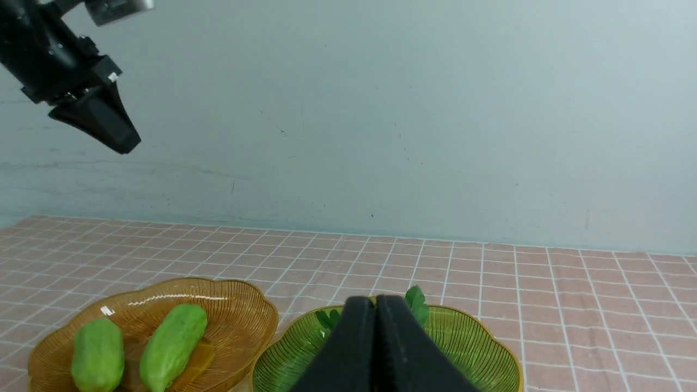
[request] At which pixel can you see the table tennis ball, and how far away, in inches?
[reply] not in view
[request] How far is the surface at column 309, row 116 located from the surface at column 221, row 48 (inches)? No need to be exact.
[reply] 7 in
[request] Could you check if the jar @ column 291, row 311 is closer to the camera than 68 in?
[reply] not in view
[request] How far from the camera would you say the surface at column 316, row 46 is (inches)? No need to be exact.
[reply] 30 in
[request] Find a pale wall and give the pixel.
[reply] column 381, row 109
